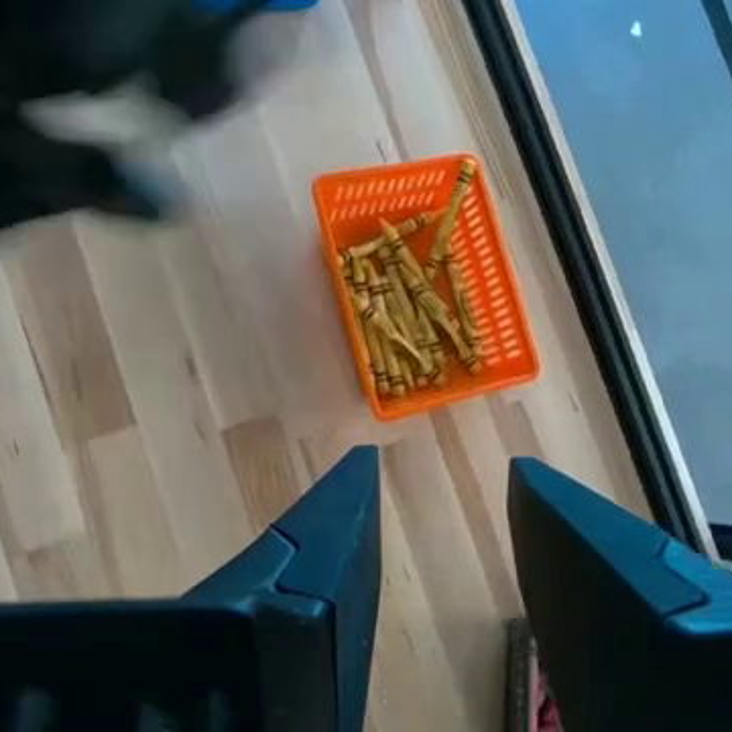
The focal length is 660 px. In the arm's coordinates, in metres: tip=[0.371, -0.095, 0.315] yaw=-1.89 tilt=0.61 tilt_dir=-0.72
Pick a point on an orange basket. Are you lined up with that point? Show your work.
Orange basket: at (393, 192)
Going straight down, the gripper lands at: (278, 494)
Gap right in the image ≈ 0.062 m
Gap up in the image ≈ 0.193 m
Image right, in the arm's axes = (cos(yaw), sin(yaw)) = (cos(-1.89), sin(-1.89)) = (-0.314, -0.949)
Image up, in the arm's axes = (-sin(yaw), cos(yaw)) = (0.949, -0.314)
Move = gap right × image right + gap up × image up = 0.062 × (-0.314, -0.949) + 0.193 × (0.949, -0.314) = (0.164, -0.119) m
Goal = tip + move = (0.371, -0.095) + (0.164, -0.119) = (0.535, -0.214) m
Distance to move = √(0.164² + (-0.119)²) = 0.203 m
Lined up (within 0.02 m)? 0.203 ≥ 0.02, so no
